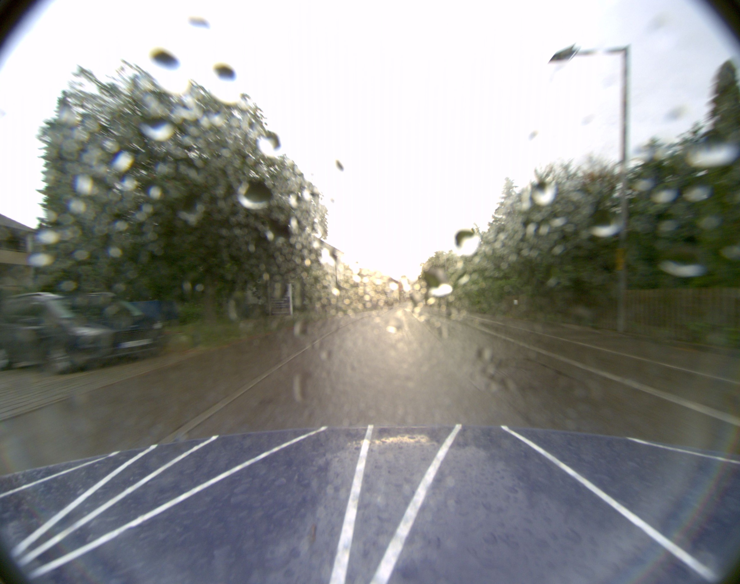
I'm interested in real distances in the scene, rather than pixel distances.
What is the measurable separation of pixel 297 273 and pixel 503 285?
495 inches

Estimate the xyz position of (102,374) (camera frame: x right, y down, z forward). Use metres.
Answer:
(-5.64, 1.67, 5.44)

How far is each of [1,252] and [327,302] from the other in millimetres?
23839

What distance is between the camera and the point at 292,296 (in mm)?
16288

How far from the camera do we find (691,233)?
251 inches

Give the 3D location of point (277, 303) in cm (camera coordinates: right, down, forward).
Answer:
(-495, 44, 1373)

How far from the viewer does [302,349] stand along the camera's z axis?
7.74 m

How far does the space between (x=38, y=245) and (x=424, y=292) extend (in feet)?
219

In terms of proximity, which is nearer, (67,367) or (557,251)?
(67,367)

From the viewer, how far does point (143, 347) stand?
18.9 feet

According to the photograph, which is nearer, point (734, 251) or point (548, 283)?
point (734, 251)

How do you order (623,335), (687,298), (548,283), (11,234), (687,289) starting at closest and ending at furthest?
(687,298) → (687,289) → (623,335) → (548,283) → (11,234)

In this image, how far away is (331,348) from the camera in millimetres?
7938

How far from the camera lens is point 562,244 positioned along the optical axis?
813cm

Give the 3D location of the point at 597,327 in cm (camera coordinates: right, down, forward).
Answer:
(725, 104, 834)

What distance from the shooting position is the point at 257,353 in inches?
283

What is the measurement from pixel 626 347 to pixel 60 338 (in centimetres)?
1315

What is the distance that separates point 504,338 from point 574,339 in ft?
25.4

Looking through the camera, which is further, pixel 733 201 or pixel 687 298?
pixel 687 298

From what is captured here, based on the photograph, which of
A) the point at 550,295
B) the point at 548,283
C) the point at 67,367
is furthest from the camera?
the point at 550,295

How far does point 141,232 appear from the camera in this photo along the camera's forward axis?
7.27 m

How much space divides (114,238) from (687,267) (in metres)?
17.0

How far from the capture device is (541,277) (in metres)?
9.06
